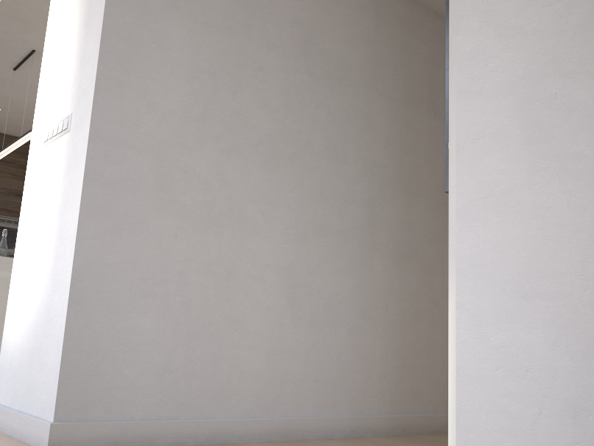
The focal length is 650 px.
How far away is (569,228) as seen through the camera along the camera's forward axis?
1.81 m

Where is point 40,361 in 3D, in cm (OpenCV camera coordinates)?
(-99, 53, 250)

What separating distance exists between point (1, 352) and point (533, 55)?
97.3 inches

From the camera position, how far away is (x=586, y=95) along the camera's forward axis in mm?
1882

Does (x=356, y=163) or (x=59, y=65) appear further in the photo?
(x=356, y=163)

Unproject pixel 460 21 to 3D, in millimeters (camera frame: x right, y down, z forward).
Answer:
(490, -604, 1960)

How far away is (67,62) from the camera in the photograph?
2.85m

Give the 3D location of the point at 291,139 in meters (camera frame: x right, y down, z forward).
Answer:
(-0.03, -0.41, 3.17)

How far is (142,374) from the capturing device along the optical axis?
2.53 metres

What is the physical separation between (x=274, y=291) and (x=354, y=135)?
990 millimetres

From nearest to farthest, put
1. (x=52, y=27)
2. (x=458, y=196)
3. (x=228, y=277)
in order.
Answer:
(x=458, y=196) < (x=228, y=277) < (x=52, y=27)

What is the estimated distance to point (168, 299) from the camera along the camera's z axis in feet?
8.66

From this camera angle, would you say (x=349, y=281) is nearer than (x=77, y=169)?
No

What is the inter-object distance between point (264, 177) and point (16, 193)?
191 inches

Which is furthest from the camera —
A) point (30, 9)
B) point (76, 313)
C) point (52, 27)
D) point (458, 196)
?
point (30, 9)

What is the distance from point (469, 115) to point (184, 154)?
1308 millimetres

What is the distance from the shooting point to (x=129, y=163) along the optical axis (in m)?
2.59

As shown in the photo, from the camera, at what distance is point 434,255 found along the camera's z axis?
3.76 metres

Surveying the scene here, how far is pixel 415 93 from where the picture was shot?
3826 mm

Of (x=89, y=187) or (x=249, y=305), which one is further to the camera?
(x=249, y=305)

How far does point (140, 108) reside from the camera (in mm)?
2657

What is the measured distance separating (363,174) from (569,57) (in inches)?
64.2

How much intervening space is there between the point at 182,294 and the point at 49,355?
0.56 m
